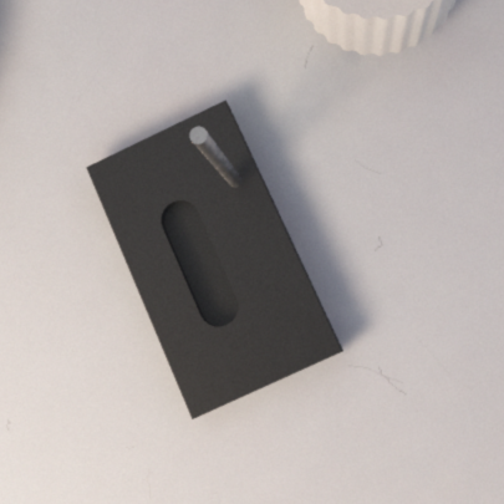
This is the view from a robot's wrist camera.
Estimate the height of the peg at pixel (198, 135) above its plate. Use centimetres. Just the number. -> 6.2
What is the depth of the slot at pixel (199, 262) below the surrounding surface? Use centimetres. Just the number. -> 0.5
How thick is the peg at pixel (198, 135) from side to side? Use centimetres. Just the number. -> 0.4
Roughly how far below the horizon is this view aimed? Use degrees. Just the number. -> 82
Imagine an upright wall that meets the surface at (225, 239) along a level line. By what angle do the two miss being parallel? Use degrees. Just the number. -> 90
